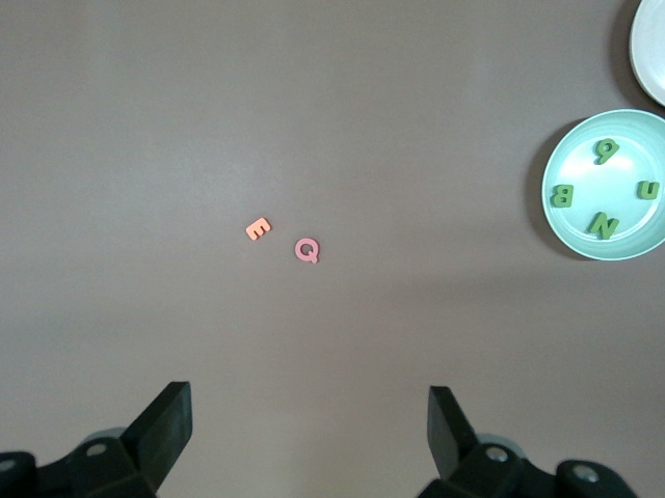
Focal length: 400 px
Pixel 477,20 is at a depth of 20.8 in.
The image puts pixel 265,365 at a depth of 23.9 in.
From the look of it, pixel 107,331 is 24.0 in from the camera.
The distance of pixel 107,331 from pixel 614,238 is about 29.5 in.
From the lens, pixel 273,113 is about 21.9 in away.
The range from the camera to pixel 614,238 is 21.7 in.
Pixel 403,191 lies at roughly 22.2 in from the camera.
